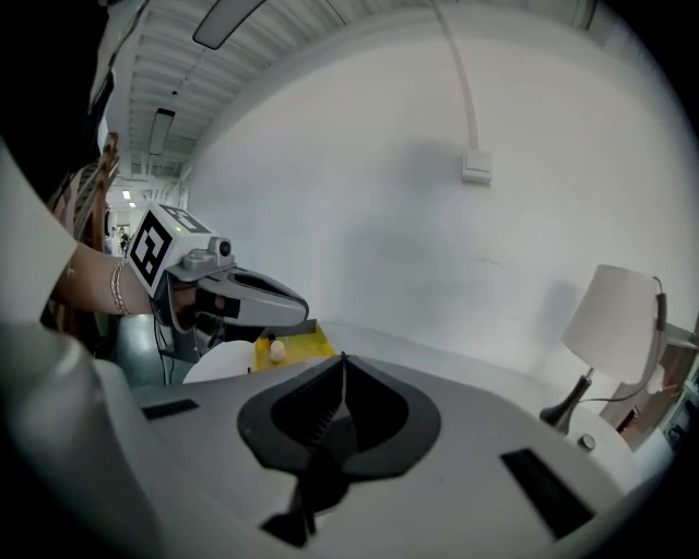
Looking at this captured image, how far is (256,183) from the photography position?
84.6cm

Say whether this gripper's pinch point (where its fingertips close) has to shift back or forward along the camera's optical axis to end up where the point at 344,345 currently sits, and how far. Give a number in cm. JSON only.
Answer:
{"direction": "forward", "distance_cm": 39.7}

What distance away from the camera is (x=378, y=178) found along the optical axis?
517mm

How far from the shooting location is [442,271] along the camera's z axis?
0.46 m

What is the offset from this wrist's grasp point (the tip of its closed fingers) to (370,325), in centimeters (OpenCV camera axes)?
(9.8, 13.8, 49.5)

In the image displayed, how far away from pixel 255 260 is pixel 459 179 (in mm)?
1045

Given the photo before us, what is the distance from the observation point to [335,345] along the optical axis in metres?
0.50

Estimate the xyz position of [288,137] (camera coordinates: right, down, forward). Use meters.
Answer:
(-0.302, -0.725, 0.688)

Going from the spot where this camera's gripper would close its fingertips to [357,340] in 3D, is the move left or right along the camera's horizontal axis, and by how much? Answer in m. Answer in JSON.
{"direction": "right", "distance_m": 0.045}

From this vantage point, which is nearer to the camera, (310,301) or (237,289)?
(237,289)

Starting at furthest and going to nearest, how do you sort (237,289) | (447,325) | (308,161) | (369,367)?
(308,161) > (447,325) > (237,289) > (369,367)

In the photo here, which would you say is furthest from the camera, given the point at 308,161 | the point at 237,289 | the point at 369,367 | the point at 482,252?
the point at 308,161

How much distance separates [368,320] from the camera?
23.75 inches

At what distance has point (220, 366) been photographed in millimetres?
330

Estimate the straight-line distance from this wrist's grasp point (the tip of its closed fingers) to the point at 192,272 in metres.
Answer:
0.16

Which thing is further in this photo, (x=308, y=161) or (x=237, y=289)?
(x=308, y=161)

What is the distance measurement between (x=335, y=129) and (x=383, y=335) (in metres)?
0.86

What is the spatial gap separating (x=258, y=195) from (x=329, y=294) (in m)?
0.72

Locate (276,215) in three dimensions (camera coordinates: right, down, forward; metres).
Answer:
(-0.355, -0.304, 0.777)

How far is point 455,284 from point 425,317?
144 mm

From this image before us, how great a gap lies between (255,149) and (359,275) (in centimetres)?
107.0

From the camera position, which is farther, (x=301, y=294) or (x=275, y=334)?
(x=301, y=294)

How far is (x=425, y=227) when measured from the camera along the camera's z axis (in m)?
0.47

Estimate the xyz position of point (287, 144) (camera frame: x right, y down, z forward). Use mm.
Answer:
(-304, -676, 695)

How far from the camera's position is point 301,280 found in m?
0.74

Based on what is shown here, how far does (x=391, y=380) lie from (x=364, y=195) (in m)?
0.59

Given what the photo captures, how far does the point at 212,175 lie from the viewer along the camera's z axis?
1.21m
